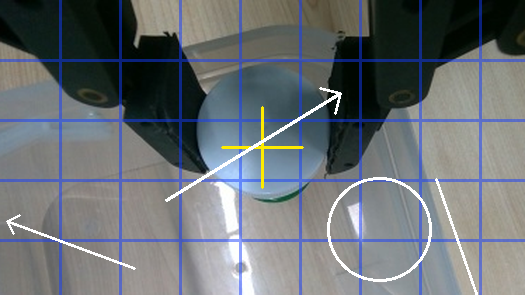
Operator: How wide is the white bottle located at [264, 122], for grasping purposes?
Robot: About 0.037 m
